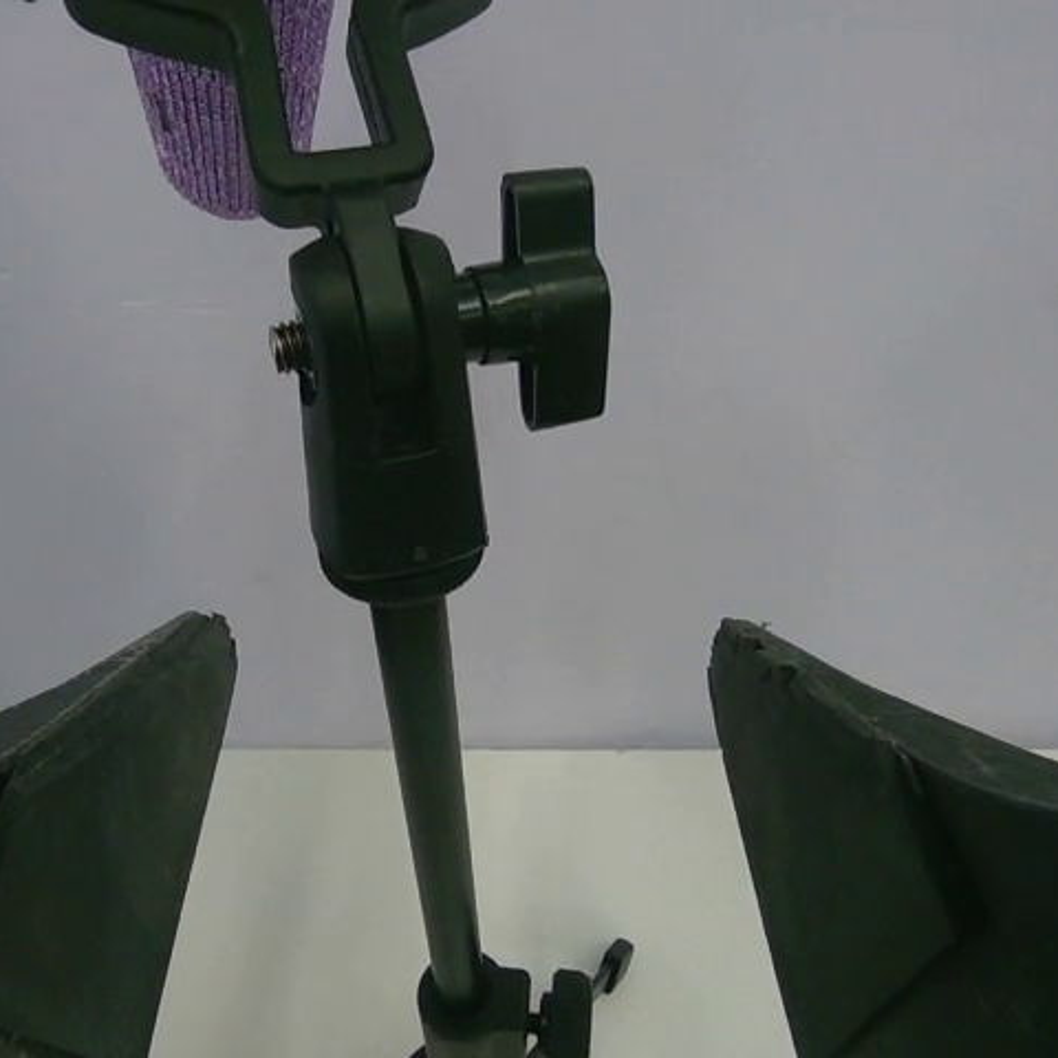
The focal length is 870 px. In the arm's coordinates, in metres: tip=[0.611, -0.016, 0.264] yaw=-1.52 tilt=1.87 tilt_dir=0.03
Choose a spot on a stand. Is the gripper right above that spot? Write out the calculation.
Stand: at (384, 340)
Going straight down, the gripper lands at: (471, 639)
Gap right in the picture: about -0.006 m
Gap up in the picture: about -0.030 m (measured in the arm's xy plane; from this camera angle, the point appears above the landing spot)
Picture right, in the arm's axes = (cos(yaw), sin(yaw)) = (cos(-1.52), sin(-1.52)) = (0.051, -0.999)
Picture up, in the arm's axes = (-sin(yaw), cos(yaw)) = (0.999, 0.051)
Move = gap right * picture right + gap up * picture up = -0.006 * (0.051, -0.999) + (-0.030) * (0.999, 0.051) = (-0.030, 0.004) m
Target = tip + move = (0.611, -0.016) + (-0.030, 0.004) = (0.581, -0.012) m
Distance to move = sqrt((-0.030)^2 + 0.004^2) = 0.030 m
Lined up (within 0.02 m)? 0.030 >= 0.02, so no
